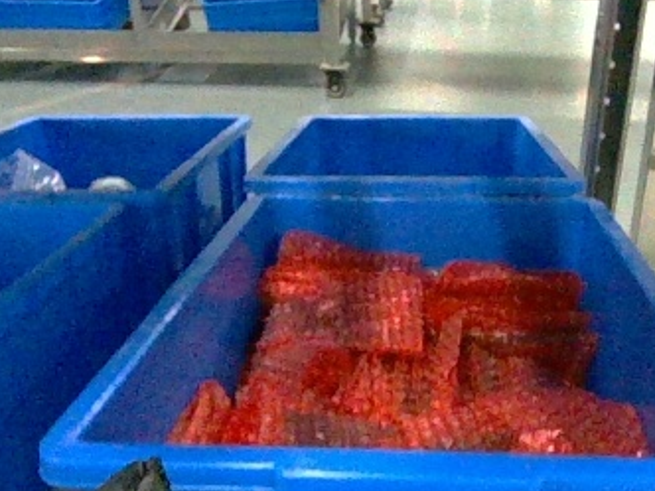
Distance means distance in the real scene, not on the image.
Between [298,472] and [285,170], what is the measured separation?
64.1 centimetres

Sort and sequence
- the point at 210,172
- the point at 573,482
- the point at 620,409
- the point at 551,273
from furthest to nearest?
the point at 210,172 > the point at 551,273 > the point at 620,409 > the point at 573,482

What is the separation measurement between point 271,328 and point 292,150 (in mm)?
385

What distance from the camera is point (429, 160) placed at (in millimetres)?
1224

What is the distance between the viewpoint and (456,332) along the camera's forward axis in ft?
2.105

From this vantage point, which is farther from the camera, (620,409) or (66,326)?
(66,326)

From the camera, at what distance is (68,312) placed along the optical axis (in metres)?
0.669

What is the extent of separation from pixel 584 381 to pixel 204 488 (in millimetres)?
442

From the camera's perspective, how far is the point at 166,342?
0.508m

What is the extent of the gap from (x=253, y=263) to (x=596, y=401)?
333 mm

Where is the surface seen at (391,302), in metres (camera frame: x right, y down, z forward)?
(0.057, 0.051, 0.689)

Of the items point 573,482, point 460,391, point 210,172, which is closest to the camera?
point 573,482

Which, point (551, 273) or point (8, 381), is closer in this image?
point (8, 381)

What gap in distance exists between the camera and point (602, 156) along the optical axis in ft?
3.361

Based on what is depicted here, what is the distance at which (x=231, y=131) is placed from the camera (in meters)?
1.143

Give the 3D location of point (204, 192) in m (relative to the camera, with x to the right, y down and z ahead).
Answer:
(-0.148, -0.063, 0.989)

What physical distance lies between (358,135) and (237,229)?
0.565 metres

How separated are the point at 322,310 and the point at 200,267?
0.132 metres

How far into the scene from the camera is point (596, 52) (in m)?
1.000

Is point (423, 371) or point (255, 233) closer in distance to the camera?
point (423, 371)

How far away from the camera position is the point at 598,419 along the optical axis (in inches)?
19.58

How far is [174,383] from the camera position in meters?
0.514

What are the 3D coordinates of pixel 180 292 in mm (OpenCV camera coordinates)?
(-100, 34, 556)
